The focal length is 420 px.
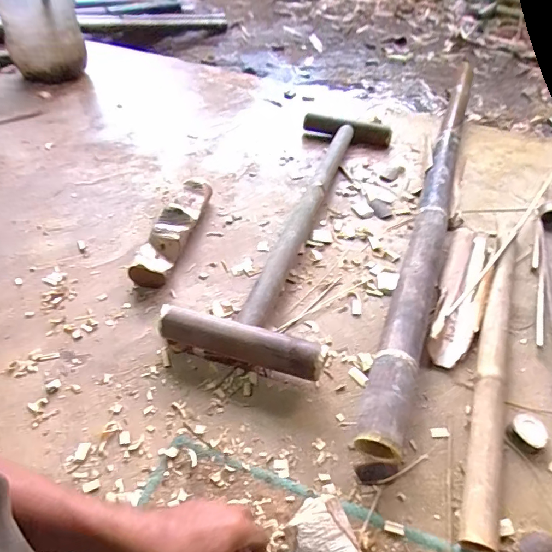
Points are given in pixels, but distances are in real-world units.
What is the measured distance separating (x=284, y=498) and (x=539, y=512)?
321 millimetres

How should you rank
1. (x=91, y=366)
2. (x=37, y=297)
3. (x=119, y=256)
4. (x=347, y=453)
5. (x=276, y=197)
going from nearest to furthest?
(x=347, y=453), (x=91, y=366), (x=37, y=297), (x=119, y=256), (x=276, y=197)

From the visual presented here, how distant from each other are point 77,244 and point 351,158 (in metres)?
0.681

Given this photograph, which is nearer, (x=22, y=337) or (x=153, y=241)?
(x=22, y=337)

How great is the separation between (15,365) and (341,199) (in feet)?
2.361

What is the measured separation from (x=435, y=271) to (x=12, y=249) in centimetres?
80.8

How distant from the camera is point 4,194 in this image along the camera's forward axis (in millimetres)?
939

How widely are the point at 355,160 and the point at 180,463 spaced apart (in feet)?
2.723

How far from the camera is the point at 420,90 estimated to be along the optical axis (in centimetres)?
190.5

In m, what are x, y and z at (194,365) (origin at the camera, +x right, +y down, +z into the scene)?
(-0.127, 0.140, 0.660)

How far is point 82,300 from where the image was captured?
747 mm

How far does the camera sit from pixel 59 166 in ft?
3.393

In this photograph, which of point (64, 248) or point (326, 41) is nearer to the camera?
point (64, 248)

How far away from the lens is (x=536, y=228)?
0.902 metres

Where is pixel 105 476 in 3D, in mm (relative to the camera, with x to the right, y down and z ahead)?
(-220, 258, 542)

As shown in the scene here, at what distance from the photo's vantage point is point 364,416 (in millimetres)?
545

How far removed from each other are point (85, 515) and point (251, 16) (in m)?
2.409

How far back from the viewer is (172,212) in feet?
2.773

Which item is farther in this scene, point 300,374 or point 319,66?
point 319,66

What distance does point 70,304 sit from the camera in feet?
2.415

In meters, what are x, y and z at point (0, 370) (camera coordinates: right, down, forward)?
(-0.421, 0.144, 0.642)

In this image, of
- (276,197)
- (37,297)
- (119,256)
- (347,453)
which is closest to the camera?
(347,453)

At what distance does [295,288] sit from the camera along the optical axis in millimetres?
781
